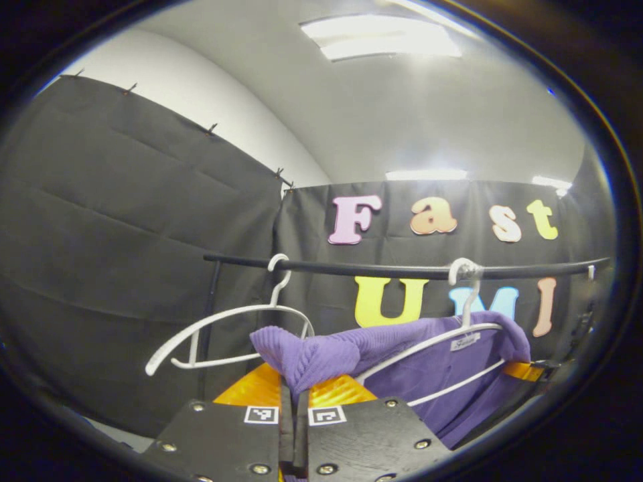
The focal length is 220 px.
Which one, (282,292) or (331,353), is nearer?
(331,353)

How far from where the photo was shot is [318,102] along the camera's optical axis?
1.747 meters

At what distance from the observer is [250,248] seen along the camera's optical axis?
1.112 meters

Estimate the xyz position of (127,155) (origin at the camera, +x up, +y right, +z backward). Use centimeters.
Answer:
(43.9, -81.4, -56.1)

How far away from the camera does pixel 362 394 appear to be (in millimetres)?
75

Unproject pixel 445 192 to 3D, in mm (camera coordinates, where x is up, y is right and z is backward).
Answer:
(309, 719, -1044)

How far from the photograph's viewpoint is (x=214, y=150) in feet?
3.354

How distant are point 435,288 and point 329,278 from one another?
1.670 ft

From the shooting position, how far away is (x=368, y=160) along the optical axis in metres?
2.493

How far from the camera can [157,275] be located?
25.96 inches

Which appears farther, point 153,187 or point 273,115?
point 273,115

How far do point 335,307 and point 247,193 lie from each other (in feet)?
2.840

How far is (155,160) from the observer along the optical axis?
695 mm

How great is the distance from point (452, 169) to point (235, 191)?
2592 millimetres

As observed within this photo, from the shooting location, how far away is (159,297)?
0.642 m

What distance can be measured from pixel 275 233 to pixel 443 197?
1.009 meters

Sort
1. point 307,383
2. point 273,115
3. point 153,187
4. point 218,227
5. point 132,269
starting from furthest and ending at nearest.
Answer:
point 273,115, point 218,227, point 153,187, point 132,269, point 307,383

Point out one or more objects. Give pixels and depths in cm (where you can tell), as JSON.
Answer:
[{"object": "black rail", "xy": [396, 269], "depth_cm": 28.0}, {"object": "purple ribbed sweater", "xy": [436, 375]}, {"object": "empty white hanger", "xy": [229, 335]}]
